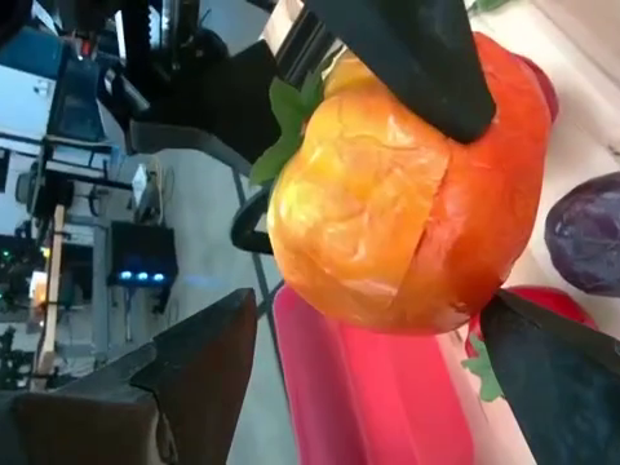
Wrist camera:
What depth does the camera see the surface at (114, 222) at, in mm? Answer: about 3258 mm
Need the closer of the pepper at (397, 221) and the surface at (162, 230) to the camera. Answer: the pepper at (397, 221)
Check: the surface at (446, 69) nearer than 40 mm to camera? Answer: no
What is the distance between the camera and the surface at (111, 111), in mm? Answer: about 150 mm
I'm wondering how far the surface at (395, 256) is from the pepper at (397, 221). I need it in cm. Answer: about 0.7 cm
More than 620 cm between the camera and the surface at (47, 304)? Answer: no
